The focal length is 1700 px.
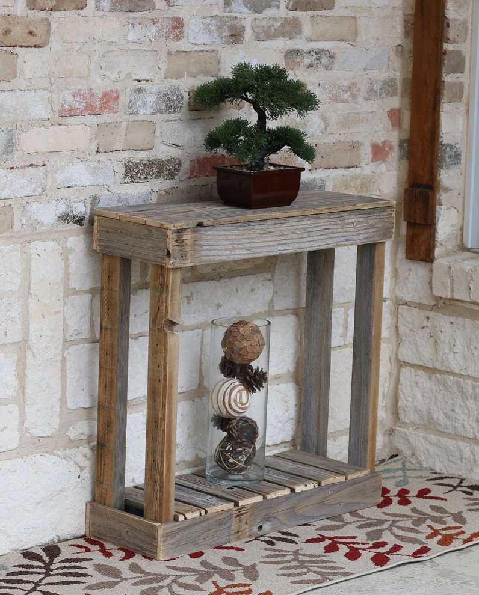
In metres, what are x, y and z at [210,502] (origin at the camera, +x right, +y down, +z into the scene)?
(-0.08, 0.59, 4.91)

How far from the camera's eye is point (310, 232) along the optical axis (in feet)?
16.2

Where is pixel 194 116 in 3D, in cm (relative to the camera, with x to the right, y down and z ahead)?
(-14, -55, 514)

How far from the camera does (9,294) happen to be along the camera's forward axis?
181 inches

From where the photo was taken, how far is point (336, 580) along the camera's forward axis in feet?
15.0

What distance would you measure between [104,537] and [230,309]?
36.4 inches

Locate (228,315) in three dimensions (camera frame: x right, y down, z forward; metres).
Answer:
(-0.03, 0.06, 5.49)

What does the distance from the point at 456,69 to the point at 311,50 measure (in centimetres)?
60

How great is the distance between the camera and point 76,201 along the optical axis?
478cm

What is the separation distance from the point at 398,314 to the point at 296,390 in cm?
64

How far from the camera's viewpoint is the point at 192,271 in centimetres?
527

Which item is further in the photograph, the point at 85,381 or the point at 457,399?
the point at 457,399

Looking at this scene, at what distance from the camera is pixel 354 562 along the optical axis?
477cm

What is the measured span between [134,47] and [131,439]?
1.18 metres

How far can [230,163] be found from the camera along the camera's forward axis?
533 cm

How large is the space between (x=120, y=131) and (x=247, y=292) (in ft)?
2.89

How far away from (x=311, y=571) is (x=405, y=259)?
1.80 m

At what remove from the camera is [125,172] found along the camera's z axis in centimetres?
494

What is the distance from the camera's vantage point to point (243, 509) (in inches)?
195

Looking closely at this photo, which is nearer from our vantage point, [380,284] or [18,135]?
[18,135]

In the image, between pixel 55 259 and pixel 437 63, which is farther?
pixel 437 63
